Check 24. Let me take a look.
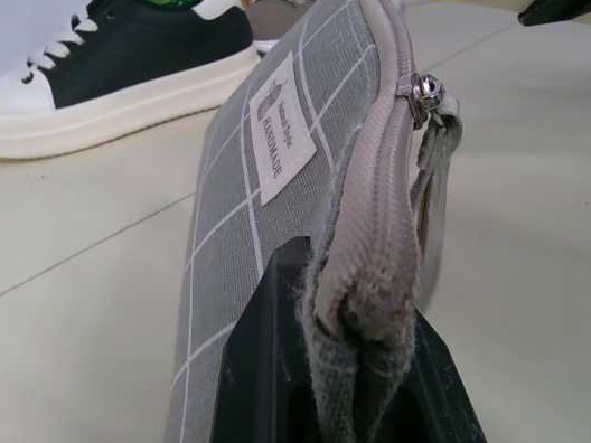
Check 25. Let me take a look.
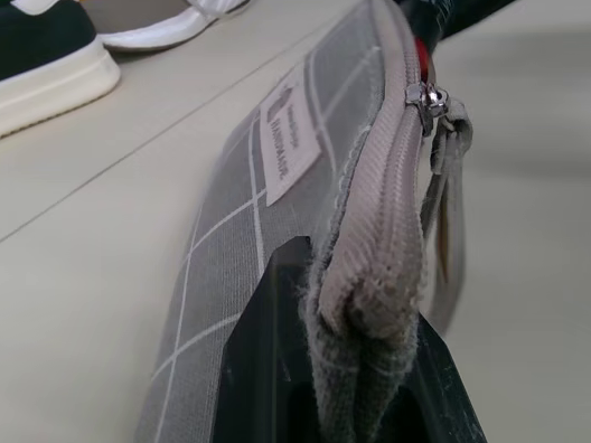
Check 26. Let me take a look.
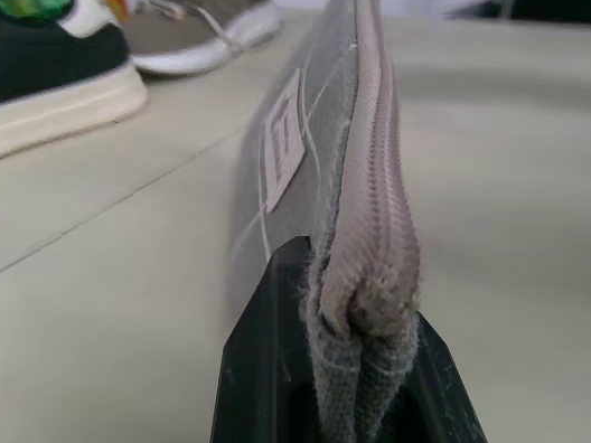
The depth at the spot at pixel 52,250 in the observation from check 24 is 244 millimetres.
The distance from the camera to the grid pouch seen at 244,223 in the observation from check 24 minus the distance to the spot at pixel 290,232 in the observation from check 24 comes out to 20 millimetres.
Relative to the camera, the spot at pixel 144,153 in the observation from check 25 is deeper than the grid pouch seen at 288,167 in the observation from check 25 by 143 millimetres.
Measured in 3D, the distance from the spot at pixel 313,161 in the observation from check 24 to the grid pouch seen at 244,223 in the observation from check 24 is 29 millimetres.
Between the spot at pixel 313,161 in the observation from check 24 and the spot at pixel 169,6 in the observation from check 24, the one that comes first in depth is the spot at pixel 313,161 in the observation from check 24.
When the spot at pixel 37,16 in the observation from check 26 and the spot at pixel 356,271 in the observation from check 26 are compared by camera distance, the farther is the spot at pixel 37,16 in the observation from check 26.
